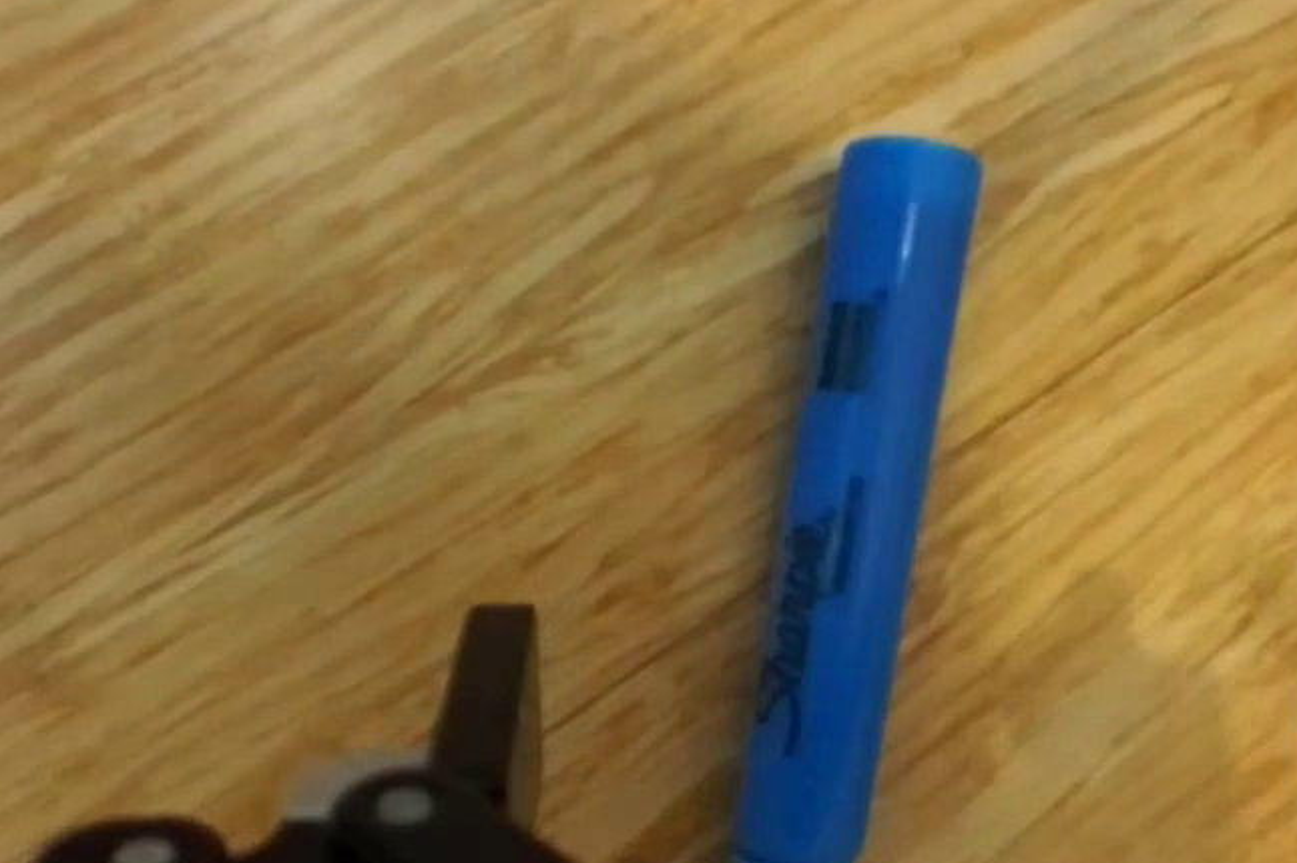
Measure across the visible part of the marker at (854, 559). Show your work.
Actual size ≈ 1.6 cm
Edge pixels: (778, 546), (910, 570)
Size in pixels = √((910 - 778)² + (570 - 546)²) = 134 px
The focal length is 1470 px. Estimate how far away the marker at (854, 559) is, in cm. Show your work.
Distance from the camera = focal length × actual size / size in pixels = 1470 × 1.6 / 134 = 17.6 cm
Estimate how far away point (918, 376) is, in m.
0.18
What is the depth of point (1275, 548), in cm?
20.6
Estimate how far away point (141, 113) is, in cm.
18.2
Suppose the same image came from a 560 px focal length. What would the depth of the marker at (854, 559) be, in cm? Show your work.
Distance from the camera = focal length × actual size / size in pixels = 560 × 1.6 / 134 = 6.7 cm
